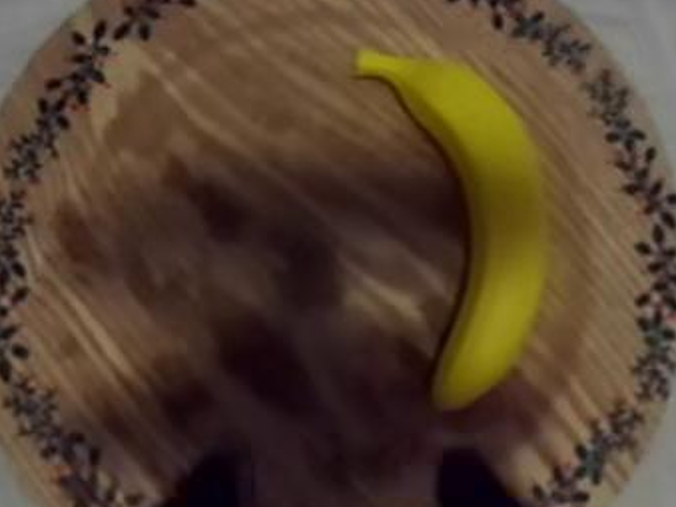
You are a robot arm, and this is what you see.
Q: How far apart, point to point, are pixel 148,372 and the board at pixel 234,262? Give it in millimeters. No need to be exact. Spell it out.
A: fifty-five millimetres
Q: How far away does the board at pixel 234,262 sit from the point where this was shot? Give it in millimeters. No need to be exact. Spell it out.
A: three hundred six millimetres
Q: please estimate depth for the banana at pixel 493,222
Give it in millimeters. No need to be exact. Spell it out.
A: two hundred eighty-six millimetres
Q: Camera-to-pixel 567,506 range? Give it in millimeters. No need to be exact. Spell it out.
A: two hundred ninety-two millimetres
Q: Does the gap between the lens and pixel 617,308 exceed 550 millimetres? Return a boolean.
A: false
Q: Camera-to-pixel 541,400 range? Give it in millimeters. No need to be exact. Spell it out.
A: three hundred two millimetres
